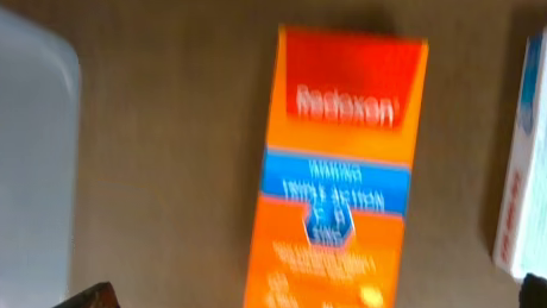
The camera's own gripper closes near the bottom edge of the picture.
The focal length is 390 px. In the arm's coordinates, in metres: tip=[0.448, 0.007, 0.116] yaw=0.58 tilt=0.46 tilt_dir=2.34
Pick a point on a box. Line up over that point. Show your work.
Box: at (347, 86)
Going straight down, the gripper lands at: (320, 242)
Error right in the picture ≈ 0.012 m
Error up in the picture ≈ 0.071 m
Picture right, in the arm's axes = (cos(yaw), sin(yaw)) = (cos(0.58), sin(0.58)) = (0.836, 0.548)
Picture up, in the arm's axes = (-sin(yaw), cos(yaw)) = (-0.548, 0.836)
Move = error right × picture right + error up × picture up = 0.012 × (0.836, 0.548) + 0.071 × (-0.548, 0.836) = (-0.029, 0.066) m
Target = tip + move = (0.448, 0.007) + (-0.029, 0.066) = (0.419, 0.073) m
Distance to move = √((-0.029)² + 0.066²) = 0.072 m
Lined up to begin with (within 0.02 m)? 0.072 ≥ 0.02, so no
